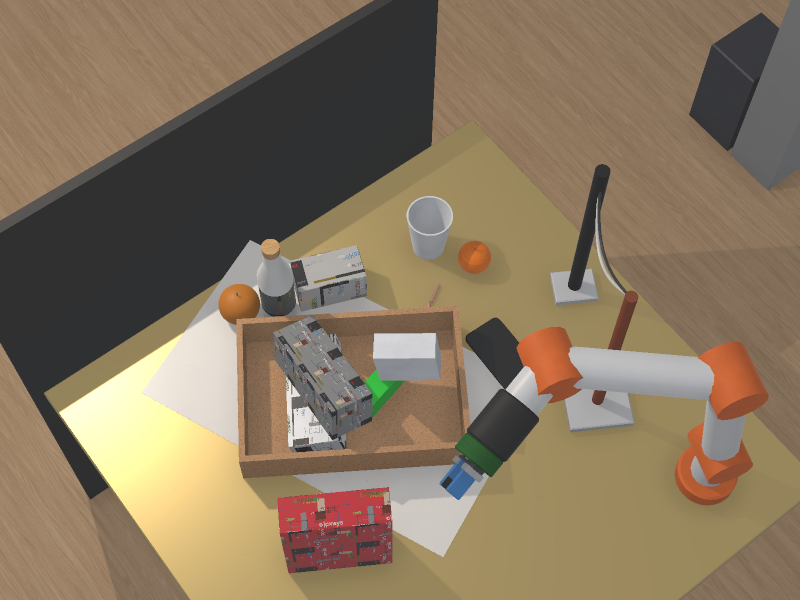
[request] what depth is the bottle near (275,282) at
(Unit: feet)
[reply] 7.5
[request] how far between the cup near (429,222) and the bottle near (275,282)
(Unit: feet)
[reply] 1.1
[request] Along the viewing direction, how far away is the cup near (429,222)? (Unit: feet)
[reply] 8.1
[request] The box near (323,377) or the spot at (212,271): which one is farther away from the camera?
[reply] spot at (212,271)
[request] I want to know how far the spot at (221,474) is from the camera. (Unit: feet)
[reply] 7.5
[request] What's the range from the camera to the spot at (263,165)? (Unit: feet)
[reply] 8.3
